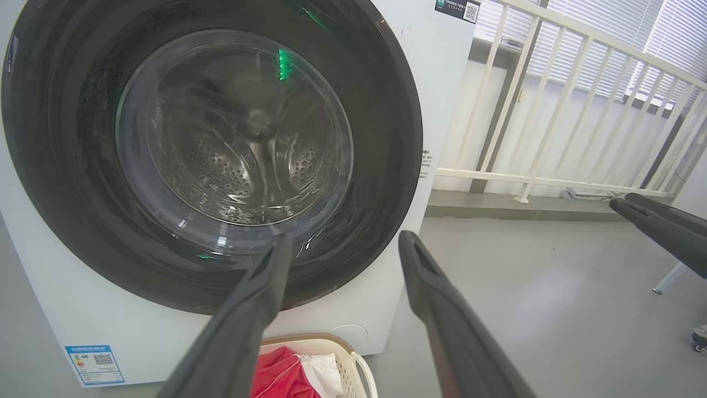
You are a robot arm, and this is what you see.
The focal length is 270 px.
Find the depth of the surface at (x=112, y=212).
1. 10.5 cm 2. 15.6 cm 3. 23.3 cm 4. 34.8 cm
4.
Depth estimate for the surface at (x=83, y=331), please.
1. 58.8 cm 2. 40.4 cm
2.
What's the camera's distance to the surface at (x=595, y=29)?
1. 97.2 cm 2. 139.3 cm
2.
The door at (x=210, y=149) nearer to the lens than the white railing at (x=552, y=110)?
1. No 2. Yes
2.
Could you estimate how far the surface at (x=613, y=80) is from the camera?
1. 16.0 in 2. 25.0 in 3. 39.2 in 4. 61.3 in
4.
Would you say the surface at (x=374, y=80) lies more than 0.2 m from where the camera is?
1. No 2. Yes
2.
